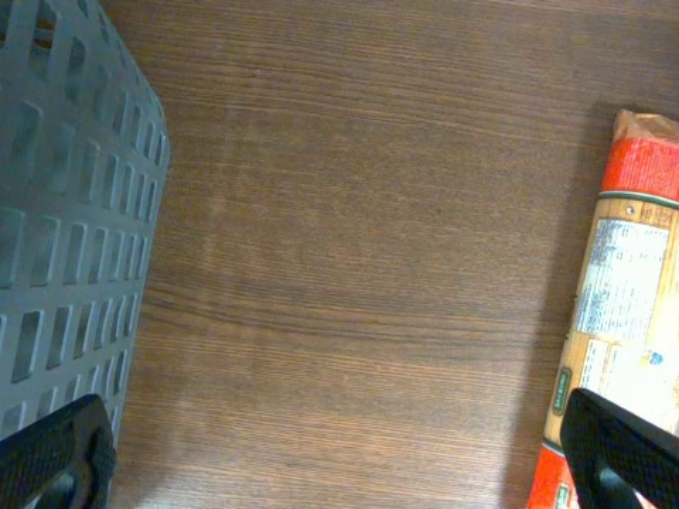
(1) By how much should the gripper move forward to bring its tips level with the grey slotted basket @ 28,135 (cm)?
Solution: 10.8 cm
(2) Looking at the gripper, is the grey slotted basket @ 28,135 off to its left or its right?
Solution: left
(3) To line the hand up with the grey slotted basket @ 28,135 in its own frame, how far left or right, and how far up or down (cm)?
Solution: 12.0 cm to the left and 3.7 cm up
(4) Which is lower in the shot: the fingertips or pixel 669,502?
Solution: pixel 669,502
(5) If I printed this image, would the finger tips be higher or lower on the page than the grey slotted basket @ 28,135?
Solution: lower
